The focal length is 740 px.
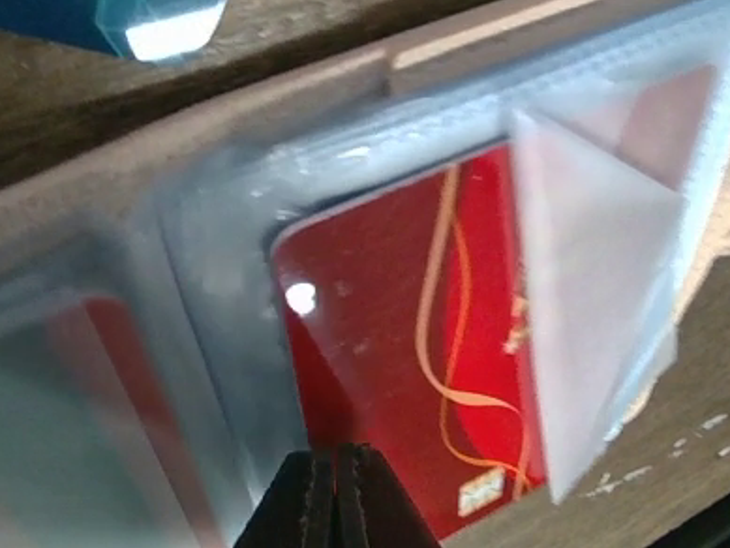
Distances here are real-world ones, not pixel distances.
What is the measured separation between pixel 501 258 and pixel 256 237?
0.032 metres

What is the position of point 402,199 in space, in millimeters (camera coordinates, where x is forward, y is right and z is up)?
(72, 4, 7)

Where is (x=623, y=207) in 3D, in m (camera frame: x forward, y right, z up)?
(0.091, 0.032, 0.008)

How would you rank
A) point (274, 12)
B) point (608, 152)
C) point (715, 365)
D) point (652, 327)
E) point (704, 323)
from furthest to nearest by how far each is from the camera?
point (715, 365) → point (704, 323) → point (652, 327) → point (608, 152) → point (274, 12)

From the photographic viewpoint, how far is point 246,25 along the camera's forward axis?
0.059 meters

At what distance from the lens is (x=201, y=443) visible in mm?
79

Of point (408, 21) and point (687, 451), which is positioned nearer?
point (408, 21)

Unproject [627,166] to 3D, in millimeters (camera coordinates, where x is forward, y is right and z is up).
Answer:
(86, 30, 13)

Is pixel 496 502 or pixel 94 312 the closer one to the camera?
pixel 94 312

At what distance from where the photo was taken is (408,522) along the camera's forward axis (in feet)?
0.236

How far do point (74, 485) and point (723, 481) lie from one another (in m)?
0.248

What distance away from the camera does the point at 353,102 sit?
0.065 metres

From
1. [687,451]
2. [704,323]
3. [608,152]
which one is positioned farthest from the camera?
[687,451]

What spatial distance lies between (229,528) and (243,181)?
0.049m

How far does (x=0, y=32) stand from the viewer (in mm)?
49

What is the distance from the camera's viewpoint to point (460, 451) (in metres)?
0.113

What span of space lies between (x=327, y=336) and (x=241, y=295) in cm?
1.3

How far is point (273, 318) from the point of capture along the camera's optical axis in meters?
0.074

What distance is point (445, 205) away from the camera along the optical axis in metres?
0.075

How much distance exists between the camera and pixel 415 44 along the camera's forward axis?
0.066 m

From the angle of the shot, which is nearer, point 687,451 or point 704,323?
point 704,323

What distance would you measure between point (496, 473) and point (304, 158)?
7.9 cm
